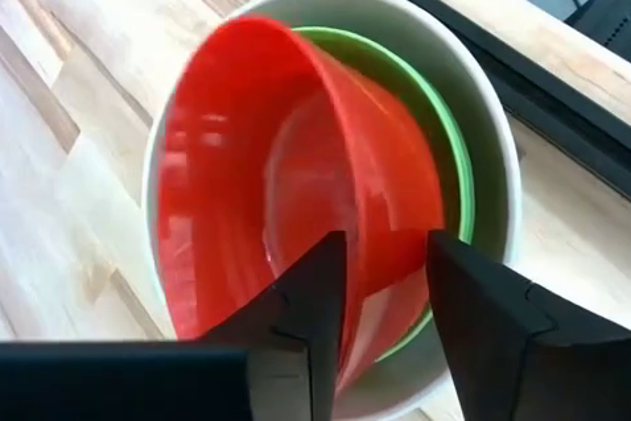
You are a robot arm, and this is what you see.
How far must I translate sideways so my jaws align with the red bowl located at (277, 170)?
Left: 4 cm.
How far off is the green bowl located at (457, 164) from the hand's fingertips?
About 4 cm.
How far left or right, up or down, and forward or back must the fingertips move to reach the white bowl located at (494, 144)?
Right: 3 cm, up: 2 cm, forward: 2 cm.
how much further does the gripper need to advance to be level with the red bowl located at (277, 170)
About 7 cm.
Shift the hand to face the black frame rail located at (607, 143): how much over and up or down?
Right: 8 cm, up: 1 cm.
